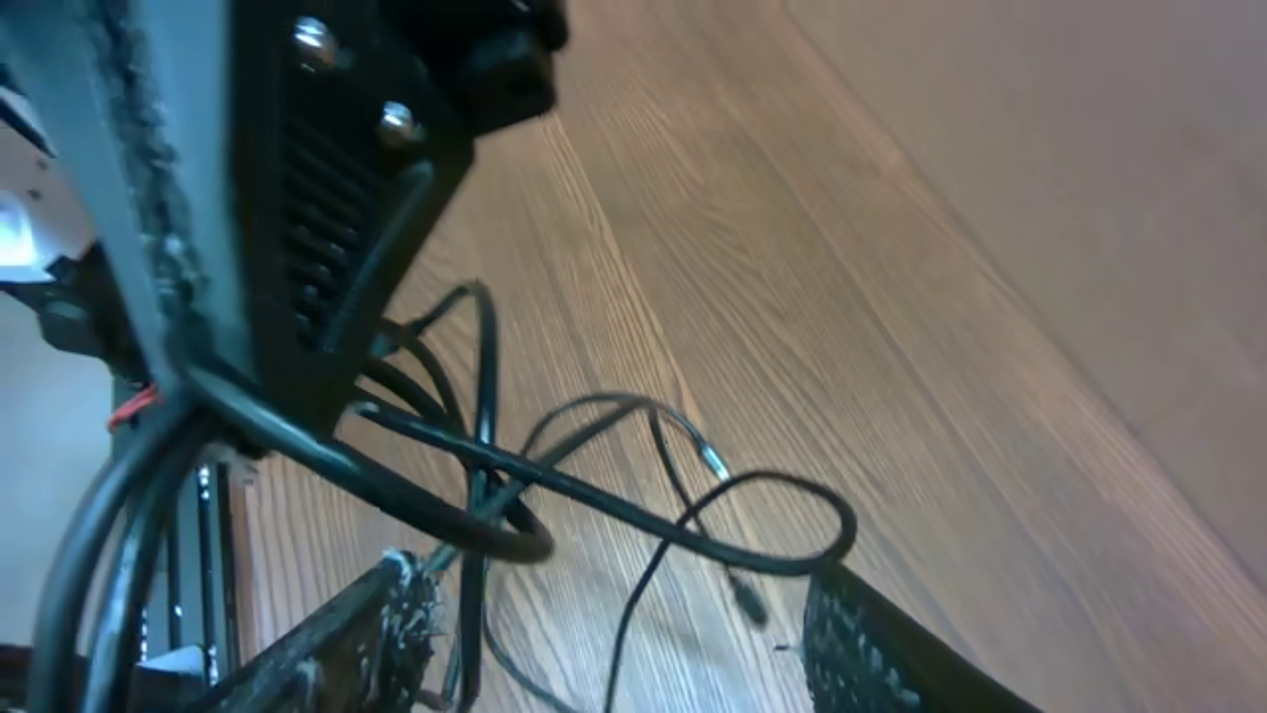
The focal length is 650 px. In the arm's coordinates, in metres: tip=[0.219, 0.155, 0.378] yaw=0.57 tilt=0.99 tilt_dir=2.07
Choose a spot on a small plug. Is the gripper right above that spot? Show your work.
Small plug: at (749, 595)
Going straight down, the gripper lands: below the picture
Error right in the picture ≈ 0.135 m
Error up in the picture ≈ 0.079 m
Picture right, in the arm's axes = (cos(yaw), sin(yaw)) = (cos(0.57), sin(0.57)) = (0.842, 0.540)
Picture up, in the arm's axes = (-sin(yaw), cos(yaw)) = (-0.540, 0.842)
Move = error right × picture right + error up × picture up = 0.135 × (0.842, 0.540) + 0.079 × (-0.540, 0.842) = (0.071, 0.139) m
New position = tip + move = (0.219, 0.155) + (0.071, 0.139) = (0.290, 0.294) m
Length of the move = √(0.071² + 0.139²) = 0.156 m
Lined up (within 0.02 m)? 0.156 ≥ 0.02, so no
